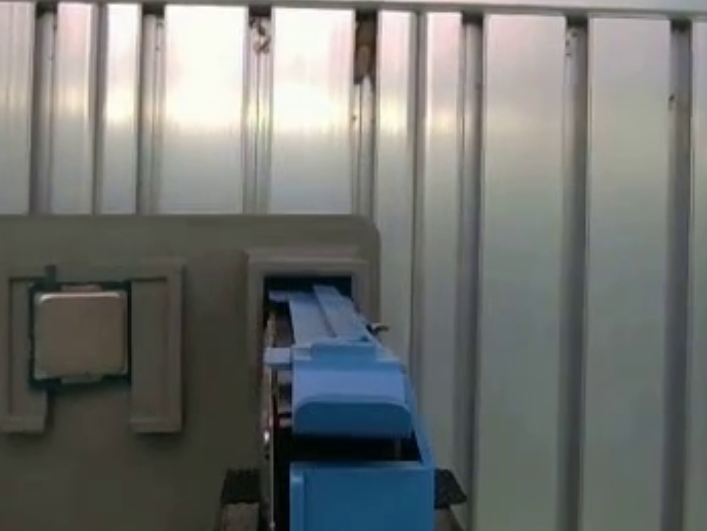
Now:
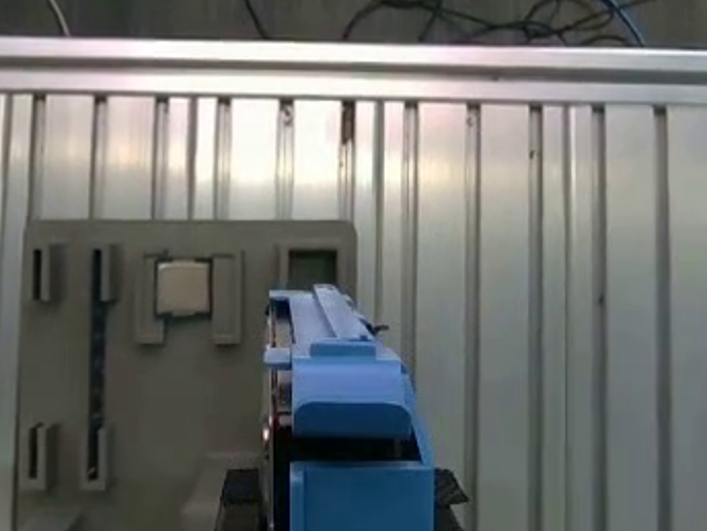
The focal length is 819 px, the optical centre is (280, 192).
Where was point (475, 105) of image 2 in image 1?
[580, 19]
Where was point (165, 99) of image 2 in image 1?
[51, 6]
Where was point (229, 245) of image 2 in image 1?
[160, 261]
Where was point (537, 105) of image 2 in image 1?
[682, 20]
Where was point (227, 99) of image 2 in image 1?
[157, 7]
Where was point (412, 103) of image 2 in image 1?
[473, 15]
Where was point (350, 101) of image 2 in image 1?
[368, 11]
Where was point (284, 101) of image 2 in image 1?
[256, 11]
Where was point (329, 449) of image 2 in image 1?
on the gripper
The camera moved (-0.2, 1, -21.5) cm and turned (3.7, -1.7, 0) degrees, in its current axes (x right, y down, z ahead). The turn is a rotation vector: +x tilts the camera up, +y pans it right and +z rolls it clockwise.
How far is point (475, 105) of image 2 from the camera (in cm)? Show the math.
In image 1: (580, 19)
Lens distortion: small
Corrected for the turn = (580, 19) rotated by (-3.7, 1.7, 0) degrees = (604, 72)
Disparity in x = 604 − 475 = 129 px
Pixels from centre = 604 − 280 = 324 px
Depth = (focal length × move right − pixels from centre × move ahead) ÷ disparity = (819 × (-0.2) − 324 × (-21.5)) ÷ 129 = (-163.8 − (-6966)) ÷ 129 = 6802.2 ÷ 129 = 52.7 cm
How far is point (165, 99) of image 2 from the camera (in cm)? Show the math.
In image 1: (51, 6)
Lens distortion: small
Corrected for the turn = (51, 6) rotated by (-3.7, 1.7, 0) degrees = (80, 62)
Disparity in x = 80 − 165 = -85 px
Pixels from centre = 80 − 280 = -200 px
Depth = (focal length × move right − pixels from centre × move ahead) ÷ disparity = (819 × (-0.2) − (-200) × (-21.5)) ÷ (-85) = (-163.8 − 4300) ÷ (-85) = -4463.8 ÷ (-85) = 52.5 cm
